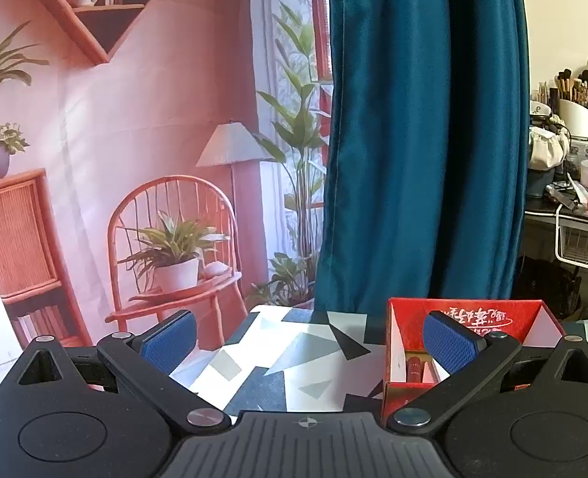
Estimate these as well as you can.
Between the teal curtain @ 418,110 and the patterned table @ 291,364, how far is it?
Answer:
517 mm
Work out how far the pink printed backdrop @ 127,101 is from the camera's viewpoint.
Answer:
779 mm
Find the distance between the patterned table @ 291,364 and the camera.
Answer:
637 mm
Could you estimate how far the red open box @ 489,322 is from the camera?
Answer:
563 mm
Is it more than 310 mm from the camera to the dark red tube @ 414,370?
Answer:
Yes
When you look at this picture and think about how far things are from the camera, which would you say is nearer, pixel 335,171 or the teal curtain @ 418,110?
Answer:
The teal curtain @ 418,110
depth of pixel 208,261
Answer:
1050 mm
